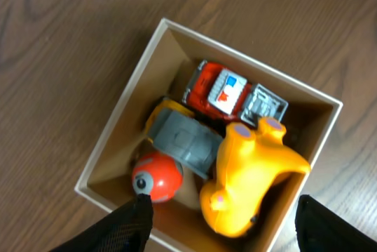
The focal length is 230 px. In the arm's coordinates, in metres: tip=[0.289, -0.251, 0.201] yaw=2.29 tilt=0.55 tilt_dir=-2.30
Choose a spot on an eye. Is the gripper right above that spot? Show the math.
Eye: pixel (141, 183)
Where the gripper would land: (227, 177)
Error right in the picture ~ -0.091 m
Error up in the picture ~ -0.013 m
Picture right, in the arm's axes = (cos(yaw), sin(yaw)) = (cos(2.29), sin(2.29)) = (-0.659, 0.752)
Picture up, in the arm's axes = (-sin(yaw), cos(yaw)) = (-0.752, -0.659)
Move = error right * picture right + error up * picture up = -0.091 * (-0.659, 0.752) + (-0.013) * (-0.752, -0.659) = (0.070, -0.060) m
Target = tip + move = (0.289, -0.251) + (0.070, -0.060) = (0.359, -0.311) m
Distance to move = sqrt(0.070**2 + (-0.060)**2) = 0.092 m
Lined up (within 0.02 m)? 0.092 >= 0.02, so no
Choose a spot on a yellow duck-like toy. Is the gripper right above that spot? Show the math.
Yellow duck-like toy: pixel (250, 171)
Where the gripper would land: (227, 177)
Error right in the picture ~ 0.019 m
Error up in the picture ~ 0.005 m
Picture right, in the arm's axes = (cos(yaw), sin(yaw)) = (cos(2.29), sin(2.29)) = (-0.659, 0.752)
Picture up, in the arm's axes = (-sin(yaw), cos(yaw)) = (-0.752, -0.659)
Move = error right * picture right + error up * picture up = 0.019 * (-0.659, 0.752) + 0.005 * (-0.752, -0.659) = (-0.016, 0.011) m
Target = tip + move = (0.289, -0.251) + (-0.016, 0.011) = (0.273, -0.240) m
Distance to move = sqrt((-0.016)**2 + 0.011**2) = 0.019 m
Lined up (within 0.02 m)? 0.019 < 0.02, so yes
